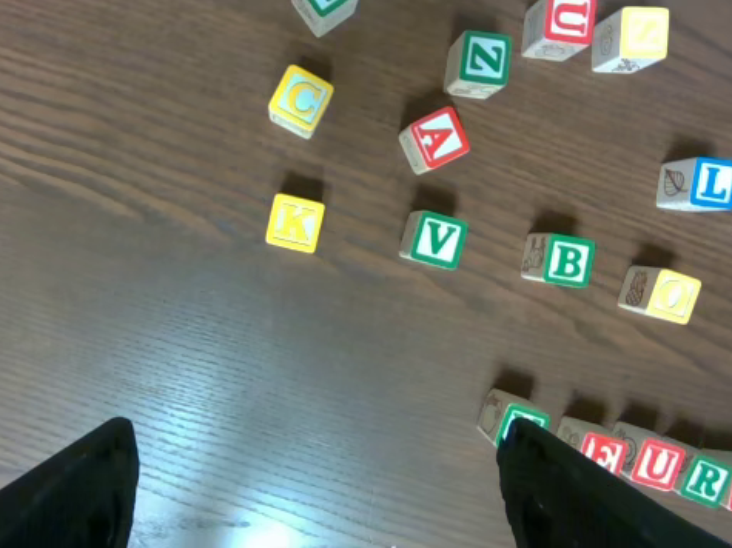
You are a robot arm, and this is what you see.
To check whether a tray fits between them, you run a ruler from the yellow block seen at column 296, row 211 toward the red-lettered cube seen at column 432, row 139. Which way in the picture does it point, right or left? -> right
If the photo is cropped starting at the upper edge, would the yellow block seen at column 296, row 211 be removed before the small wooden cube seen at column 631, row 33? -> no
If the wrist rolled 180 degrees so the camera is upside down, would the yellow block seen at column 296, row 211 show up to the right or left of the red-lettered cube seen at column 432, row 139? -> right
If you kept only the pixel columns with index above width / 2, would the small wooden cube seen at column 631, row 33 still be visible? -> yes
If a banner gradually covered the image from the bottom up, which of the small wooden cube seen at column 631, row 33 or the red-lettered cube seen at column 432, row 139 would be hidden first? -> the red-lettered cube
